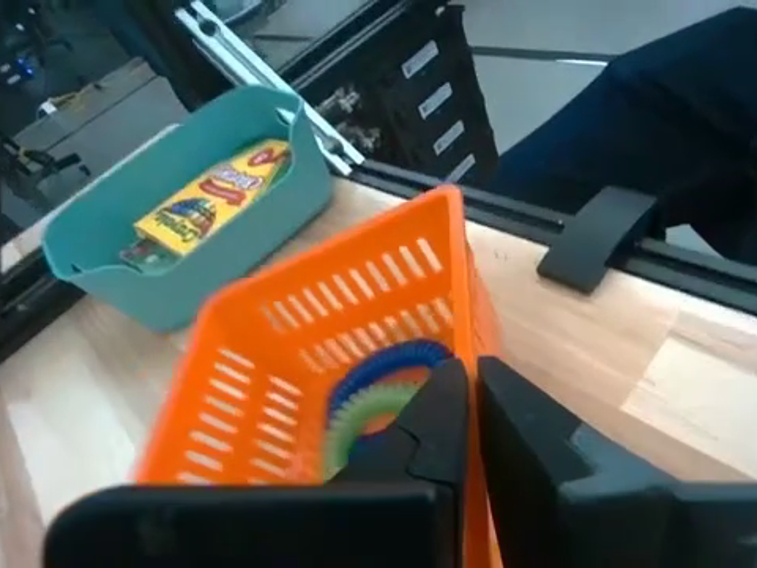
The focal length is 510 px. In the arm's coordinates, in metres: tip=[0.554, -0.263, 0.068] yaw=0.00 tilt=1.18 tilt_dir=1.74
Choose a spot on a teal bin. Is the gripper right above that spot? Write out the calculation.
Teal bin: pixel (158, 284)
Spot straight below the gripper: (474, 378)
Error right in the image ≈ -0.170 m
Error up in the image ≈ 0.120 m
Image right, in the arm's axes = (cos(yaw), sin(yaw)) = (cos(0.00), sin(0.00)) = (1.000, 0.000)
Image up, in the arm's axes = (-sin(yaw), cos(yaw)) = (0.000, 1.000)
Move = error right × image right + error up × image up = -0.170 × (1.000, 0.000) + 0.120 × (0.000, 1.000) = (-0.170, 0.120) m
New position = tip + move = (0.554, -0.263) + (-0.170, 0.120) = (0.384, -0.143) m
Distance to move = √((-0.170)² + 0.120²) = 0.208 m
Lined up (within 0.02 m)? 0.208 ≥ 0.02, so no
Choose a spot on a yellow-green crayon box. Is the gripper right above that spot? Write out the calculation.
Yellow-green crayon box: pixel (212, 196)
Spot straight below the gripper: (474, 378)
Error right in the image ≈ -0.159 m
Error up in the image ≈ 0.187 m
Image right, in the arm's axes = (cos(yaw), sin(yaw)) = (cos(0.00), sin(0.00)) = (1.000, 0.000)
Image up, in the arm's axes = (-sin(yaw), cos(yaw)) = (0.000, 1.000)
Move = error right × image right + error up × image up = -0.159 × (1.000, 0.000) + 0.187 × (0.000, 1.000) = (-0.159, 0.187) m
New position = tip + move = (0.554, -0.263) + (-0.159, 0.187) = (0.395, -0.076) m
Distance to move = √((-0.159)² + 0.187²) = 0.245 m
Lined up (within 0.02 m)? 0.245 ≥ 0.02, so no
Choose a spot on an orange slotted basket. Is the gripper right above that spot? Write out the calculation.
Orange slotted basket: pixel (316, 317)
Spot straight below the gripper: (474, 378)
Error right in the image ≈ -0.061 m
Error up in the image ≈ 0.054 m
Image right, in the arm's axes = (cos(yaw), sin(yaw)) = (cos(0.00), sin(0.00)) = (1.000, 0.000)
Image up, in the arm's axes = (-sin(yaw), cos(yaw)) = (0.000, 1.000)
Move = error right × image right + error up × image up = -0.061 × (1.000, 0.000) + 0.054 × (0.000, 1.000) = (-0.061, 0.054) m
New position = tip + move = (0.554, -0.263) + (-0.061, 0.054) = (0.493, -0.209) m
Distance to move = √((-0.061)² + 0.054²) = 0.081 m
Lined up (within 0.02 m)? 0.081 ≥ 0.02, so no
